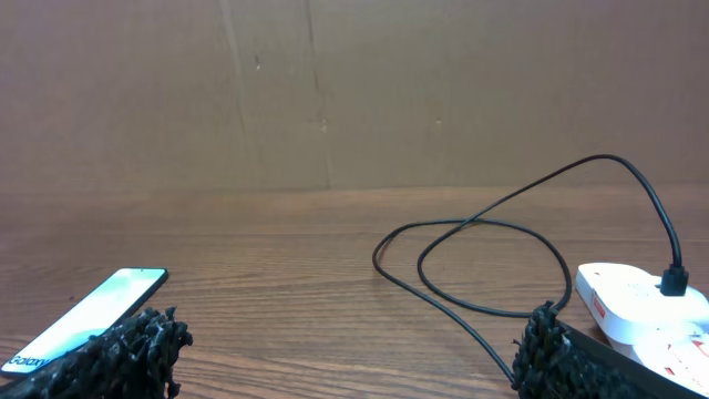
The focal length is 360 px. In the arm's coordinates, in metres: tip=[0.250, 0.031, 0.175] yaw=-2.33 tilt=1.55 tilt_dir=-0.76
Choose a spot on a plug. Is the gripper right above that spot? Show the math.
Plug: pixel (676, 277)
Where the gripper would land: below the image
Offset right in the image ≈ 0.224 m
Offset up in the image ≈ 0.136 m
Image right, in the arm's axes = (cos(yaw), sin(yaw)) = (cos(-2.33), sin(-2.33)) = (-0.688, -0.725)
Image up, in the arm's axes = (-sin(yaw), cos(yaw)) = (0.725, -0.688)
Move = offset right × image right + offset up × image up = 0.224 × (-0.688, -0.725) + 0.136 × (0.725, -0.688) = (-0.056, -0.256) m
Target = tip + move = (0.250, 0.031) + (-0.056, -0.256) = (0.194, -0.225) m
Distance to move = √((-0.056)² + (-0.256)²) = 0.262 m
Lined up (within 0.02 m)? 0.262 ≥ 0.02, so no
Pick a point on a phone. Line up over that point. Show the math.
Phone: pixel (116, 298)
Where the gripper would land: below the image
Offset right in the image ≈ -0.288 m
Offset up in the image ≈ 0.249 m
Image right, in the arm's axes = (cos(yaw), sin(yaw)) = (cos(-2.33), sin(-2.33)) = (-0.688, -0.725)
Image up, in the arm's axes = (-sin(yaw), cos(yaw)) = (0.725, -0.688)
Move = offset right × image right + offset up × image up = -0.288 × (-0.688, -0.725) + 0.249 × (0.725, -0.688) = (0.379, 0.037) m
Target = tip + move = (0.250, 0.031) + (0.379, 0.037) = (0.629, 0.068) m
Distance to move = √(0.379² + 0.037²) = 0.381 m
Lined up to begin with (within 0.02 m)? 0.381 ≥ 0.02, so no
